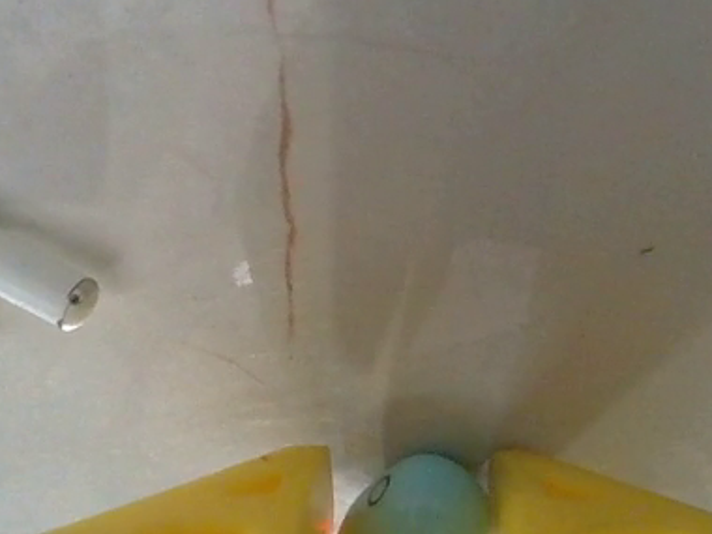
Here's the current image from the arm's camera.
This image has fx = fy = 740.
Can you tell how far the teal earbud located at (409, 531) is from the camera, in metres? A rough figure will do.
Looks like 0.08 metres.
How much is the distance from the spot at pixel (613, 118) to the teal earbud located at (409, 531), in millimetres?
Around 51 millimetres.
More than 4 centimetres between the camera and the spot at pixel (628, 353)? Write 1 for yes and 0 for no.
1
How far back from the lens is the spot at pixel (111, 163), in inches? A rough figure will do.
It's 3 inches away.
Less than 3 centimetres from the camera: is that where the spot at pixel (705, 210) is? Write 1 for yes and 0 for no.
0
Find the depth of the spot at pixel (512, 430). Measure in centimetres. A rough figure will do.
It's 9 centimetres away.
